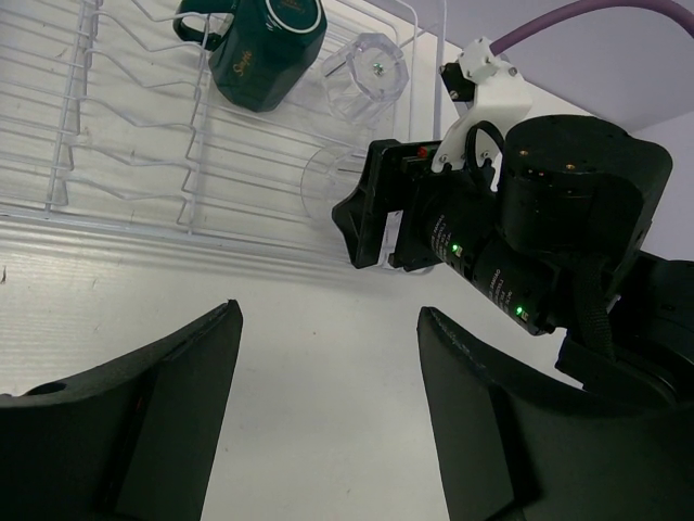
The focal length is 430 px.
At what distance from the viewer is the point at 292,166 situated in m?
0.467

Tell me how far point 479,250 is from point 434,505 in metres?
0.404

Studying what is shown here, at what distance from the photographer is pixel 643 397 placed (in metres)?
0.190

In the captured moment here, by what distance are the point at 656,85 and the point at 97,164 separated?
79.8cm

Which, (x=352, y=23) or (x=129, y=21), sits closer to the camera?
(x=129, y=21)

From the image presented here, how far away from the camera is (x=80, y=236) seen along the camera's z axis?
0.364 meters

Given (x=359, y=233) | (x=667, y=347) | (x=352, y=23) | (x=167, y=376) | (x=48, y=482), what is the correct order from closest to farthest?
(x=48, y=482) → (x=167, y=376) → (x=667, y=347) → (x=359, y=233) → (x=352, y=23)

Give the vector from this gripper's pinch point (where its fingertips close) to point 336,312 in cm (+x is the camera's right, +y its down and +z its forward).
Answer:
(-0.4, 3.7, 32.9)

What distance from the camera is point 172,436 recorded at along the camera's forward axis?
93 mm

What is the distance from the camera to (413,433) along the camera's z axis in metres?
0.513

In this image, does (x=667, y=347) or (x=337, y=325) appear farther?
(x=337, y=325)

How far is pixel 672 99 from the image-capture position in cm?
70.6

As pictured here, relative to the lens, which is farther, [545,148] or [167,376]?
[545,148]

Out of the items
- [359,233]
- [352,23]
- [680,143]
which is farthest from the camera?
[680,143]

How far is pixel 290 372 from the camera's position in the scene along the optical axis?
1.462ft

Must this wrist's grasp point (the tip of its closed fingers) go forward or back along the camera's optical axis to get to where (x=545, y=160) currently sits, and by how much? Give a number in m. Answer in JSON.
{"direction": "forward", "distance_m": 0.037}

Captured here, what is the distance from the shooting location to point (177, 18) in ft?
1.155

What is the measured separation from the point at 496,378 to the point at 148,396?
68mm

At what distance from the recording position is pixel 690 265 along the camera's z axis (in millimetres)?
219

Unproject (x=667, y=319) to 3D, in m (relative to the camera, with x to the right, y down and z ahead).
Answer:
(0.150, 0.026, 0.196)

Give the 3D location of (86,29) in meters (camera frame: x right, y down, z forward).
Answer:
(-0.235, -0.211, 0.380)

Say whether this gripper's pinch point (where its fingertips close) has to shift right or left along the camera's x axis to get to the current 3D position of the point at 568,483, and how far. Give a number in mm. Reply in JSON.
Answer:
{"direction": "right", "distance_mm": 36}

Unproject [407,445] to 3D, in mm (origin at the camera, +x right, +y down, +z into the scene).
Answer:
(74, 219, 508)

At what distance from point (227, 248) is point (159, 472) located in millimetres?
352

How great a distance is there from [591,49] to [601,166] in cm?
55.0

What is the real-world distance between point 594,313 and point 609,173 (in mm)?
68

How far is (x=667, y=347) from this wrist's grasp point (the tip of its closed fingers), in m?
0.154
